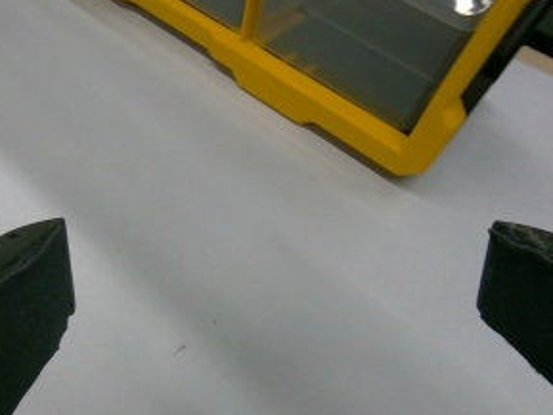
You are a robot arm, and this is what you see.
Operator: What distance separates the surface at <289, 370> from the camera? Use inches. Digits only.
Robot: 6.7
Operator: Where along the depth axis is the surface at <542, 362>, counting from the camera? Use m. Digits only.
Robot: 0.080
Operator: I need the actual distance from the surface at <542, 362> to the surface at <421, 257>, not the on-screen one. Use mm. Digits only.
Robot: 144
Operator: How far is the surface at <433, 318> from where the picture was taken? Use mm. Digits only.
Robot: 201
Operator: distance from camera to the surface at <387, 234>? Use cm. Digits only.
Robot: 22.6
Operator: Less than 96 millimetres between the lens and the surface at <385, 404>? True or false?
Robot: false
